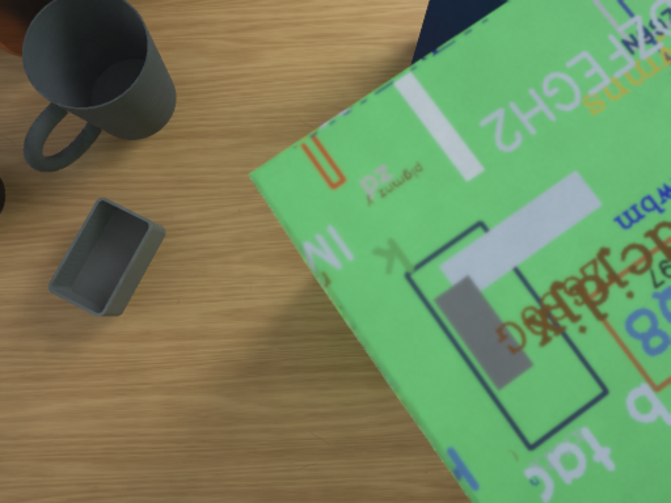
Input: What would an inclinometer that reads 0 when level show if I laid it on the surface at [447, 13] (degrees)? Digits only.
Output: 90
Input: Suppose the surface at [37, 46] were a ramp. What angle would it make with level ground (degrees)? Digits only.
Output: 85
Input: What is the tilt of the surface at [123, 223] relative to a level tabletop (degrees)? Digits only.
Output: 0
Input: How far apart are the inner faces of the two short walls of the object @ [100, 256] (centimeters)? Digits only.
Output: 6.4
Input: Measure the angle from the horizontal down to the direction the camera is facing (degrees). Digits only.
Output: 83
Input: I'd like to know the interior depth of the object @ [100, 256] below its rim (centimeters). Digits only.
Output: 2.3
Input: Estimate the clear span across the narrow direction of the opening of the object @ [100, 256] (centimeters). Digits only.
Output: 3.7
